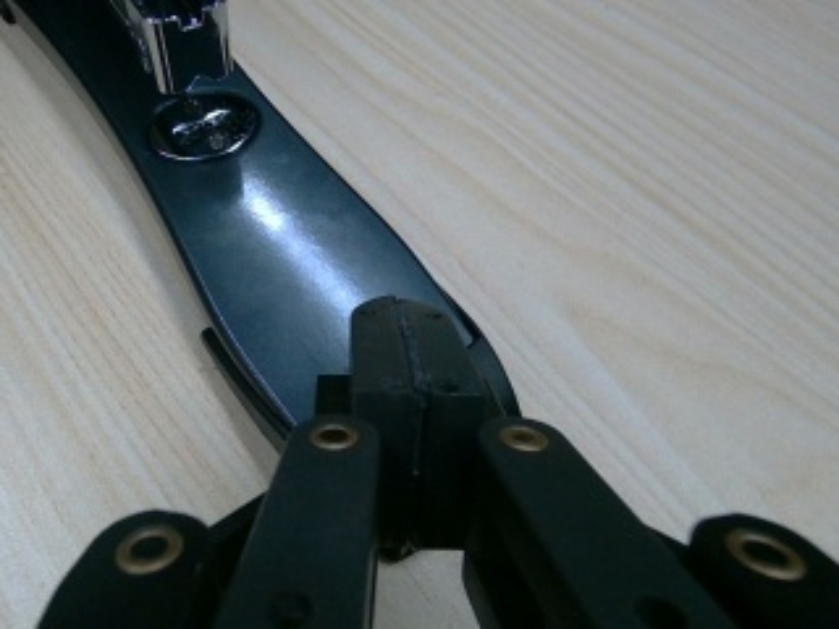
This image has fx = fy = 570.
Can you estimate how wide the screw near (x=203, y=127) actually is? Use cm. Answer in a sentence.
The screw near (x=203, y=127) has a width of 2.7 cm.
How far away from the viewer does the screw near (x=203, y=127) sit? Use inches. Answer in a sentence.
The screw near (x=203, y=127) sits 5.8 in from the camera.
